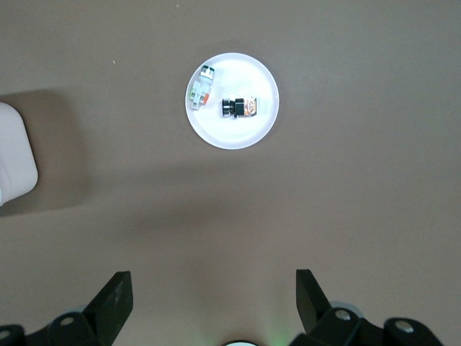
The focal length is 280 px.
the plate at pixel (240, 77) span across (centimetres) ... 18.3
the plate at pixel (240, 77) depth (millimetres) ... 553
